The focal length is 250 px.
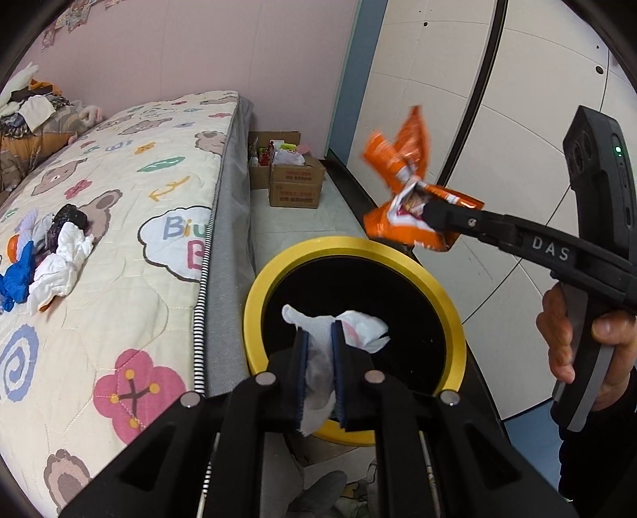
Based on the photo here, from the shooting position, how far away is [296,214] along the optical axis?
4.318ft

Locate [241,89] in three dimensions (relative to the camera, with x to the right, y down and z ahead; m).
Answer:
(-0.498, -1.171, 1.197)

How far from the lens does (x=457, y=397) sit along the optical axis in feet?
0.212

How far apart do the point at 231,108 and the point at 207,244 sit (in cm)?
86.2

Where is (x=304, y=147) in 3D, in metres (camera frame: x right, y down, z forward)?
(-0.102, -0.897, 1.615)

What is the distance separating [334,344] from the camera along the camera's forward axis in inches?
4.06

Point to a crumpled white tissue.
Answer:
(358, 324)

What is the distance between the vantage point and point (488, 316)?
23.98 inches

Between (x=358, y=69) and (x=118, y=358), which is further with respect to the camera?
(x=358, y=69)

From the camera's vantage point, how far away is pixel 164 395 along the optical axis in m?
0.148

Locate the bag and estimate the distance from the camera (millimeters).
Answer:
(402, 200), 158 millimeters

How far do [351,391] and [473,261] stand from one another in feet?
2.472

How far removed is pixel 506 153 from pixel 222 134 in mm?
788

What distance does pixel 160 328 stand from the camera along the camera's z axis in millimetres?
186

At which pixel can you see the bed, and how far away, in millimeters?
[132, 223], 265 millimeters

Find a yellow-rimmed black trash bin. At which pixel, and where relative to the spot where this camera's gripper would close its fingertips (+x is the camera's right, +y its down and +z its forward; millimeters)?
(445,295), offset (180, 0, 185)

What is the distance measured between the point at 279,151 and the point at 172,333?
1.151 m

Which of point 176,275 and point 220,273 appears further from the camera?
point 220,273

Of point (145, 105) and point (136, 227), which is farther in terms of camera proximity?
point (145, 105)

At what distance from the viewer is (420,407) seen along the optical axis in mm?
69

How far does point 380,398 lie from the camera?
69mm
